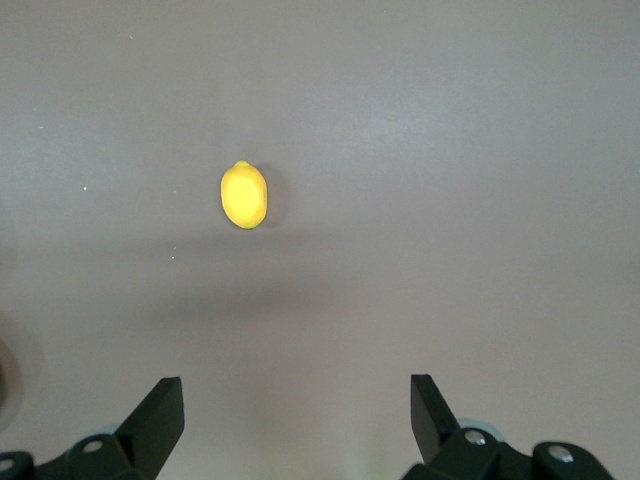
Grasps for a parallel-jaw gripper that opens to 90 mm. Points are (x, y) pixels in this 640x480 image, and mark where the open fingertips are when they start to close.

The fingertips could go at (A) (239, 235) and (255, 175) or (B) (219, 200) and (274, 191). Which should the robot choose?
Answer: B

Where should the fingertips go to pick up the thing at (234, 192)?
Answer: [[218, 195], [275, 195]]

